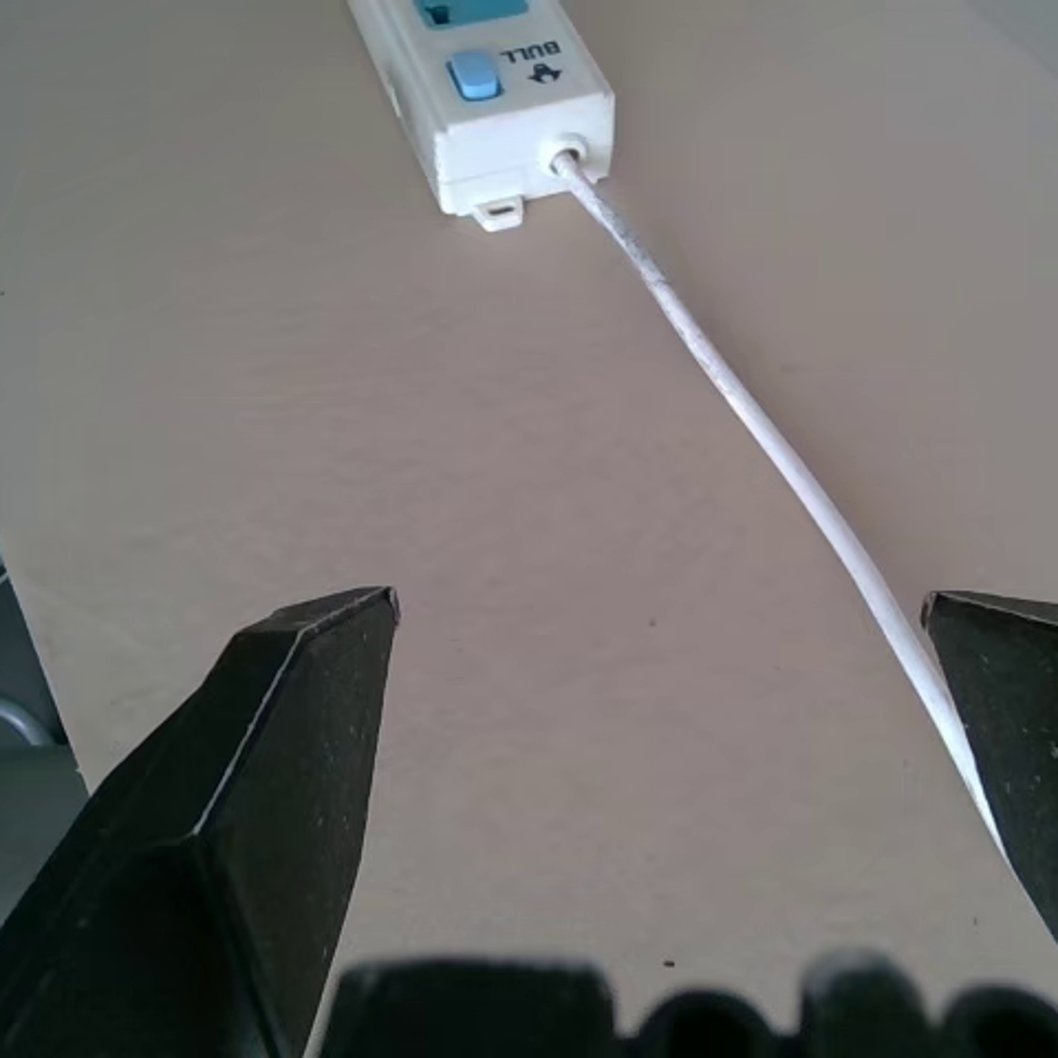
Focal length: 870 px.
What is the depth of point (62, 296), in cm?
25.5
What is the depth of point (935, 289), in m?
0.291
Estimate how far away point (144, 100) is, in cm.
29.1
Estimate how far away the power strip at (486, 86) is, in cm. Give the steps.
Actual size ≈ 6.3 cm
Edge pixels: (404, 127), (581, 41)
Size in pixels = √((581 − 404)² + (127 − 41)²) = 197 px
Depth = focal length × actual size / size in pixels = 870 × 6.3 / 197 = 27.8 cm
